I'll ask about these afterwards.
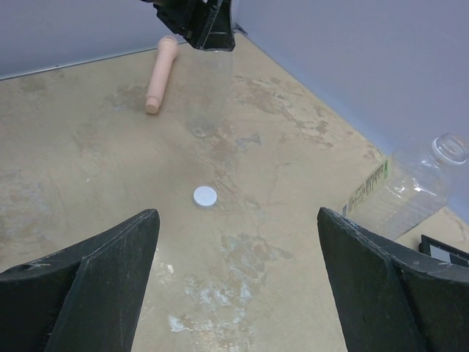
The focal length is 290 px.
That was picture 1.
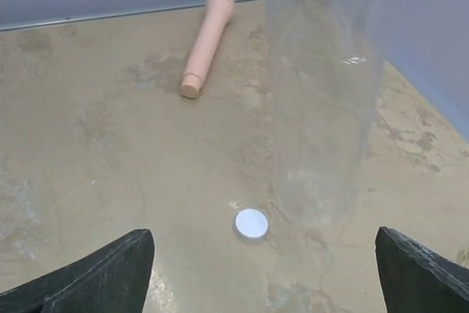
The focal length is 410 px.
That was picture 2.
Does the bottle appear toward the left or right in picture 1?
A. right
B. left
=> A
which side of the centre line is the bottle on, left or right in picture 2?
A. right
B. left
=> A
